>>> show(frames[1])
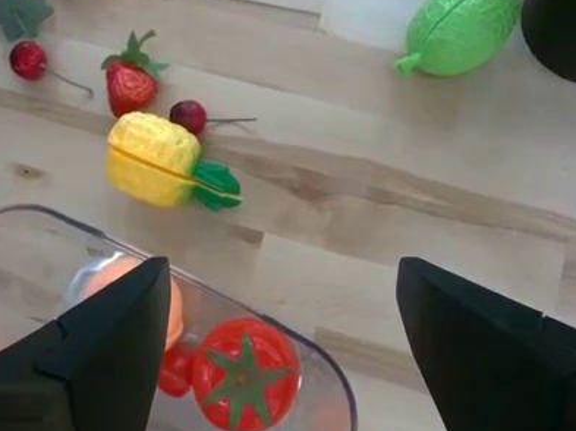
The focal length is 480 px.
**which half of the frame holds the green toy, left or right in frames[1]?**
Right.

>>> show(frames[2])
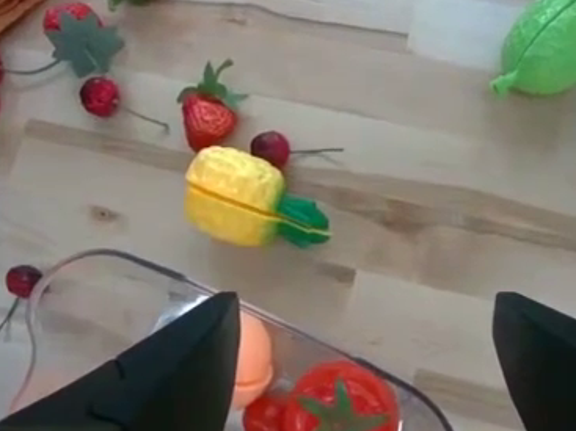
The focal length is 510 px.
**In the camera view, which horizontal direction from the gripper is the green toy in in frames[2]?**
Right.

